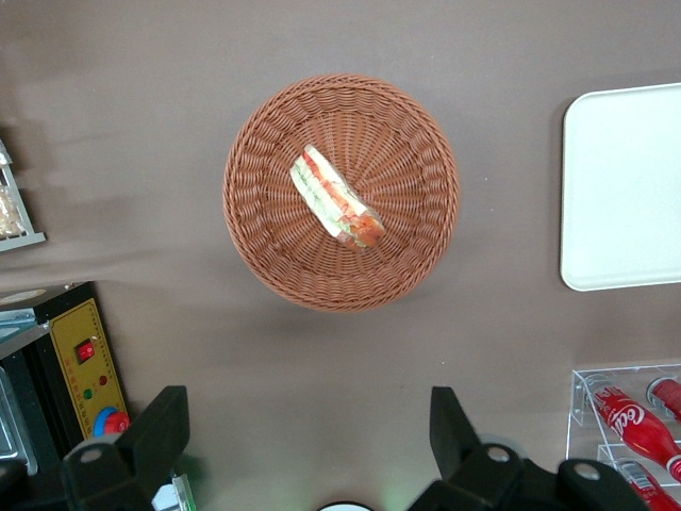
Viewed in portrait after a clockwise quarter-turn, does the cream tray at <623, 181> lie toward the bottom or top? Bottom
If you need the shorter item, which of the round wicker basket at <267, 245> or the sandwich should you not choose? The round wicker basket
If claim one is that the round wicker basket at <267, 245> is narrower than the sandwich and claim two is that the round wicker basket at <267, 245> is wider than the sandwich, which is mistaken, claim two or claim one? Claim one
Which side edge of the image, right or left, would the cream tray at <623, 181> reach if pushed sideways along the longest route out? Left
